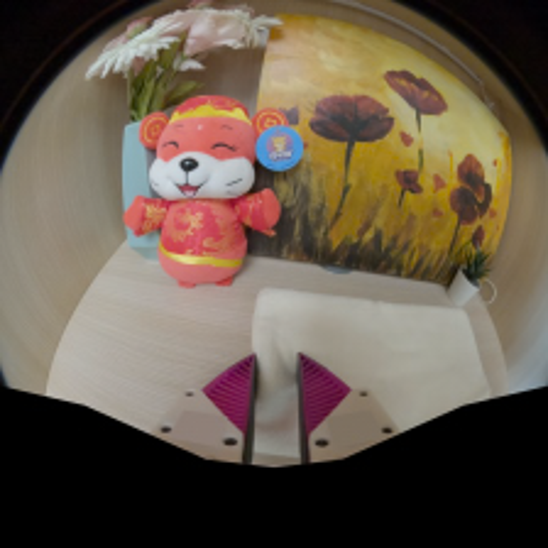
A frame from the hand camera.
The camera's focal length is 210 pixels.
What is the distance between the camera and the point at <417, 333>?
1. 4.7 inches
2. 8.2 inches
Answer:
2. 8.2 inches
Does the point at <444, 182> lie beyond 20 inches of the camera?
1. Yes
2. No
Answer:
2. No
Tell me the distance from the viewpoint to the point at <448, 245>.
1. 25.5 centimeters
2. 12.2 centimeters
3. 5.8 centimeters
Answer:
1. 25.5 centimeters
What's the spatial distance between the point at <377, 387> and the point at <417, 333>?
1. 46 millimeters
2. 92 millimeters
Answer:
2. 92 millimeters
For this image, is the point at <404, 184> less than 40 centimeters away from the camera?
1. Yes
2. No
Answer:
1. Yes
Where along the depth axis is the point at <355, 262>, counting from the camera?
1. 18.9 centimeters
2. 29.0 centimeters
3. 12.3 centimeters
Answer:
2. 29.0 centimeters
